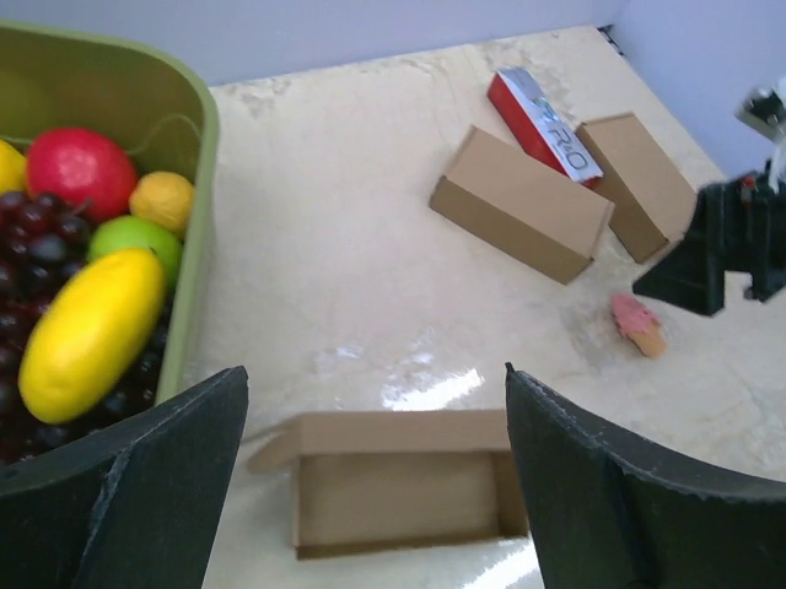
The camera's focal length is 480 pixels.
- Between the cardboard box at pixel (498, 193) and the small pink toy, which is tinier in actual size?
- the small pink toy
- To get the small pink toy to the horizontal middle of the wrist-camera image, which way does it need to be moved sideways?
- left
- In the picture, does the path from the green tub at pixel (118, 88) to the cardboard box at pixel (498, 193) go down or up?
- down
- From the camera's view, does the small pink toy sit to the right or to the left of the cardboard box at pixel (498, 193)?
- right
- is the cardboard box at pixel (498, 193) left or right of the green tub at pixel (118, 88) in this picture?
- right
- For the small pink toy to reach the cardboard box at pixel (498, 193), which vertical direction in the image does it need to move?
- up
